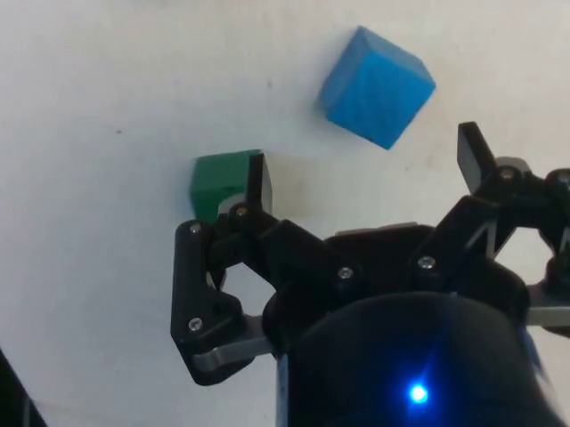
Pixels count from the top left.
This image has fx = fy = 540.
### What's the camera-distance offset of point x=17, y=201 beyond point x=346, y=88? Roughly is fine.
4 inches

### What's the camera-distance offset of point x=265, y=292 beyond point x=500, y=52? Roughly is fine.
5 inches

### Find the distance between point x=304, y=171 and the camera. Roughly is fine.
16 inches

### From this vantage point, how far off is point x=193, y=159? Roughly is fine.
16 inches

